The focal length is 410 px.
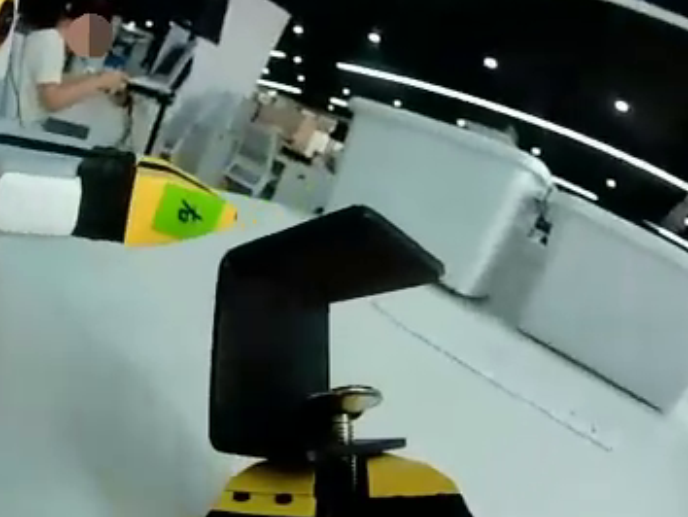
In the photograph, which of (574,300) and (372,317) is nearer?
(372,317)

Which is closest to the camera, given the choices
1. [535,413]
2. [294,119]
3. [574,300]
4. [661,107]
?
[535,413]

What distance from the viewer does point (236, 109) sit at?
11.592ft

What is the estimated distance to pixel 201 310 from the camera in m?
0.271

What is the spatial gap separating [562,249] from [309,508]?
0.644 metres

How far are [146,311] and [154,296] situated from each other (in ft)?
0.082

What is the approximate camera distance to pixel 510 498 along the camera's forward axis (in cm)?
19.2

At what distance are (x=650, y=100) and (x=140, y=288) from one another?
4.365 m

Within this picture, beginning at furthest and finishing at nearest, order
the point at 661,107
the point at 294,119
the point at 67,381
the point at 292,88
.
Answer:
1. the point at 292,88
2. the point at 294,119
3. the point at 661,107
4. the point at 67,381

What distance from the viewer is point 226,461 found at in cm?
15.0

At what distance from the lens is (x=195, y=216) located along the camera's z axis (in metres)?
0.151

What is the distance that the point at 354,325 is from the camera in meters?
0.376

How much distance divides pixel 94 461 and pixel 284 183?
3.196 m

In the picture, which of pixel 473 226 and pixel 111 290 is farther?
pixel 473 226

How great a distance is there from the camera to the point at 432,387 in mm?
305

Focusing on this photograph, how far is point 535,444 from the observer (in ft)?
0.879

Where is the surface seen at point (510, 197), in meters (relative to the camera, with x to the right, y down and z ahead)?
(0.283, -0.104, 0.656)

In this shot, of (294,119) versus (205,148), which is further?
(294,119)

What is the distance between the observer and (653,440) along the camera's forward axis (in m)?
0.359

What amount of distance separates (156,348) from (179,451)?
0.250 feet

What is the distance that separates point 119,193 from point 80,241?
0.640 feet

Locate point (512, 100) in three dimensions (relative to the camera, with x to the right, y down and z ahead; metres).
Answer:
(2.073, -1.956, 4.516)

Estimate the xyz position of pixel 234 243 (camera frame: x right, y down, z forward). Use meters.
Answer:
(-0.126, -0.017, 0.463)
